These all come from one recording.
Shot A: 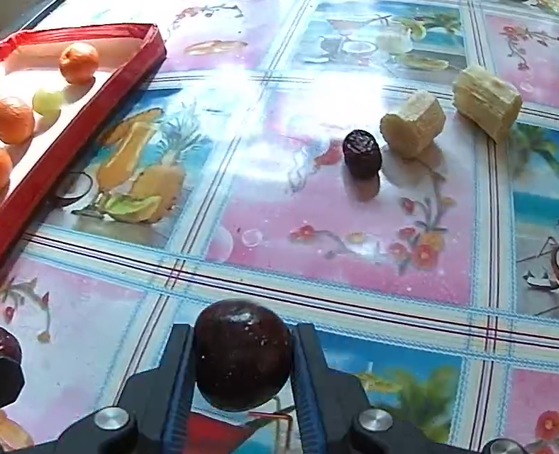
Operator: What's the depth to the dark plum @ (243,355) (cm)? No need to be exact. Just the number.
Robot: 11
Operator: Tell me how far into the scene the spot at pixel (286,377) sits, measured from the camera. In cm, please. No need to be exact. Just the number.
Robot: 11
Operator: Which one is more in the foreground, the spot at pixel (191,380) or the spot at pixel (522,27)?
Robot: spot at pixel (191,380)
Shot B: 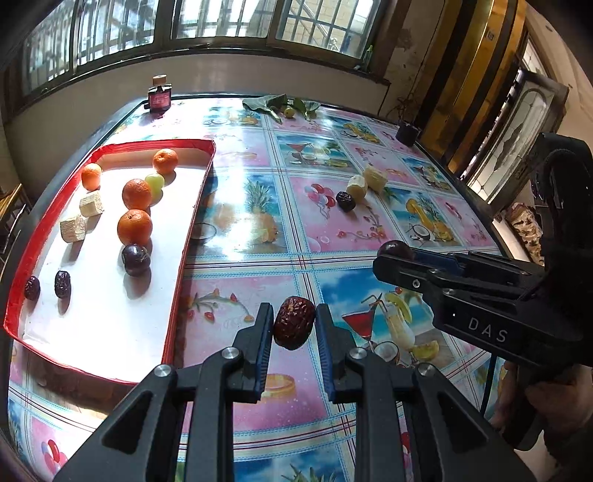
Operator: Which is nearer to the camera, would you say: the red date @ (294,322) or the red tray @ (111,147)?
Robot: red date
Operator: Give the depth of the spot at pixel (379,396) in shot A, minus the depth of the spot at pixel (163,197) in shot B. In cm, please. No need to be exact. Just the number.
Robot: -7
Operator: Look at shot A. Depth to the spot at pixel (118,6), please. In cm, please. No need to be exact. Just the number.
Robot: 42
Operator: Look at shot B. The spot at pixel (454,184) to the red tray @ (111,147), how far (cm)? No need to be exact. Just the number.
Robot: 72
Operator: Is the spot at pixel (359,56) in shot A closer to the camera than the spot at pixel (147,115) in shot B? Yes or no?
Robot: yes
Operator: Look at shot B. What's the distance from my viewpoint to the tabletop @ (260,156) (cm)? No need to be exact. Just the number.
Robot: 32
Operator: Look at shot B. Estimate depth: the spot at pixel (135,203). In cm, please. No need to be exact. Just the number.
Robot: 19
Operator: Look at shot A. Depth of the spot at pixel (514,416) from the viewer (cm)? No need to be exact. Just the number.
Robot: 15
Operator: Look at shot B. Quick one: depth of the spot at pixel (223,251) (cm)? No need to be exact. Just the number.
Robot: 21
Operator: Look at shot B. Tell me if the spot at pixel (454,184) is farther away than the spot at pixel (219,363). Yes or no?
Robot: yes
